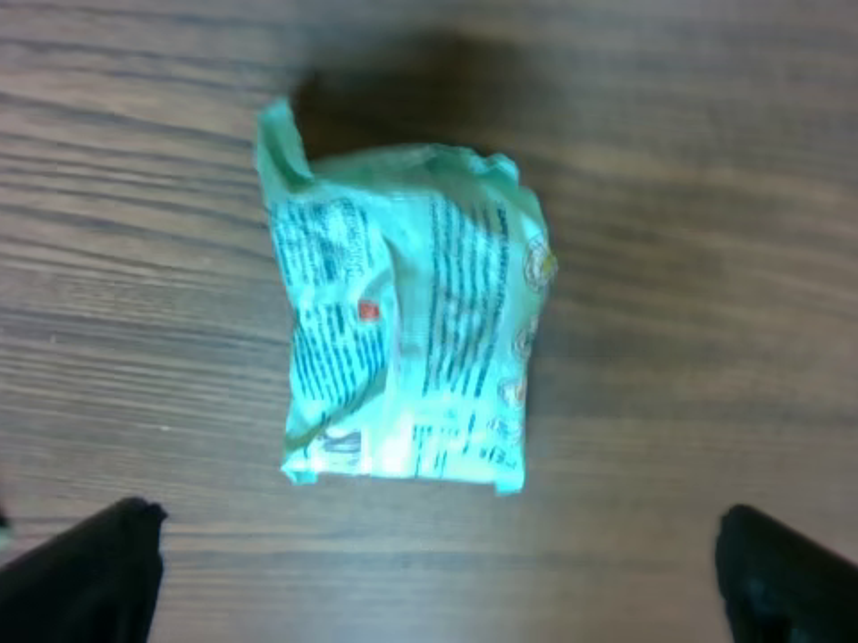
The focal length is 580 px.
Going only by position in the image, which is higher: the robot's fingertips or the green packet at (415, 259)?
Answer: The green packet at (415, 259).
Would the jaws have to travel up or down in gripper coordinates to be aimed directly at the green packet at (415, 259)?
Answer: Up.
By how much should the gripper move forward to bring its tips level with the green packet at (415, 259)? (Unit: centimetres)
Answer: ~5 centimetres.
